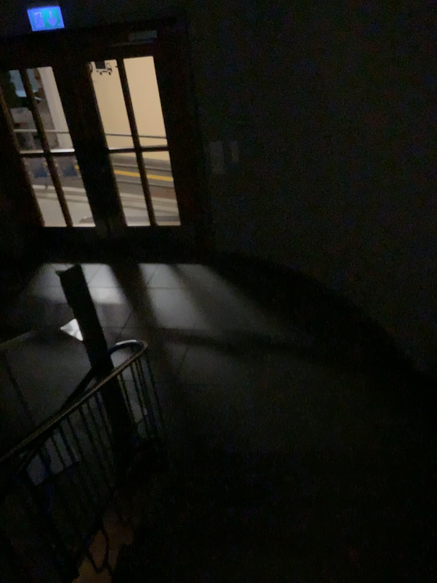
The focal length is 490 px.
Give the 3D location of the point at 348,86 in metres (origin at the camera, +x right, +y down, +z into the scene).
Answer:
(0.94, -1.43, 3.52)

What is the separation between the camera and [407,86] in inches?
119

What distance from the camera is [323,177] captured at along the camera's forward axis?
13.6ft

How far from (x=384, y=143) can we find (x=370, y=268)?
104 centimetres

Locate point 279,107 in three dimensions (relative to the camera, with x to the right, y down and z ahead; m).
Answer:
(0.53, -1.52, 4.18)

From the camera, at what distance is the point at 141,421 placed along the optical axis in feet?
11.4

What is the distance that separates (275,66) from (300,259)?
71.0 inches

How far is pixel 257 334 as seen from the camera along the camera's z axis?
4.29 meters

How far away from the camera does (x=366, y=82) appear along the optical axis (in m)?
3.35

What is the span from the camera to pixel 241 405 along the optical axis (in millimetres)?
3635

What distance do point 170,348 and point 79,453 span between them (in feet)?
6.05

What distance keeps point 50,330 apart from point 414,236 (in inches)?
131

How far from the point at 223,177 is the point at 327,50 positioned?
1.72 metres

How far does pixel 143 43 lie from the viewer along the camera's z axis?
4.58 meters

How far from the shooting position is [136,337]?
14.4 feet

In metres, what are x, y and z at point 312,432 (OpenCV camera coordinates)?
(0.64, 1.00, 3.32)

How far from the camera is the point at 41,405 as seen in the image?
3873mm
